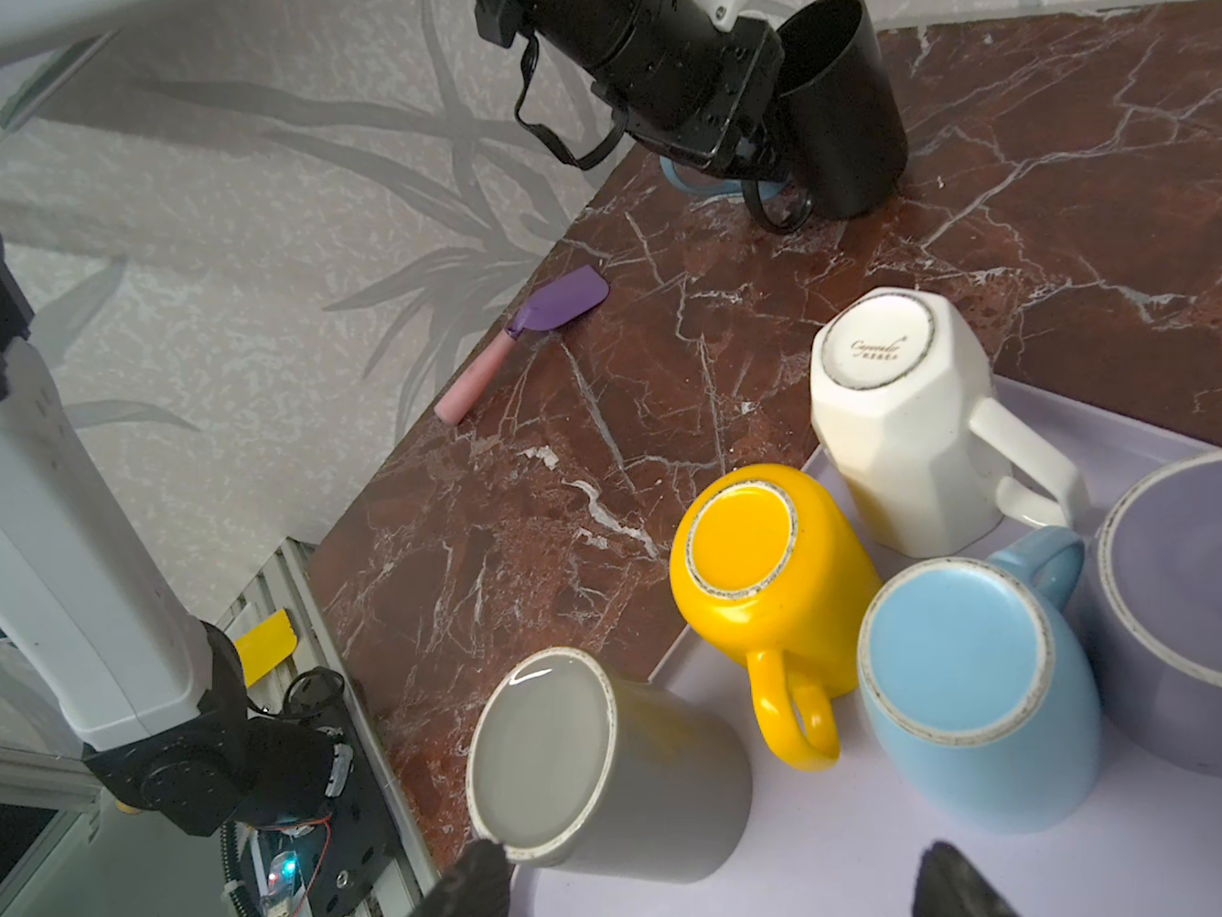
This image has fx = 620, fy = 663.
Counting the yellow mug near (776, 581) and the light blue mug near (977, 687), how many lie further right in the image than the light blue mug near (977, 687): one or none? None.
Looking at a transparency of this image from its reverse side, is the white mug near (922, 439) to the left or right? Left.
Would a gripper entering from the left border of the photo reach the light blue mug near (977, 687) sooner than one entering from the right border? No.
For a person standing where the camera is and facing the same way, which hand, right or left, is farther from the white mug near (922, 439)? Left.
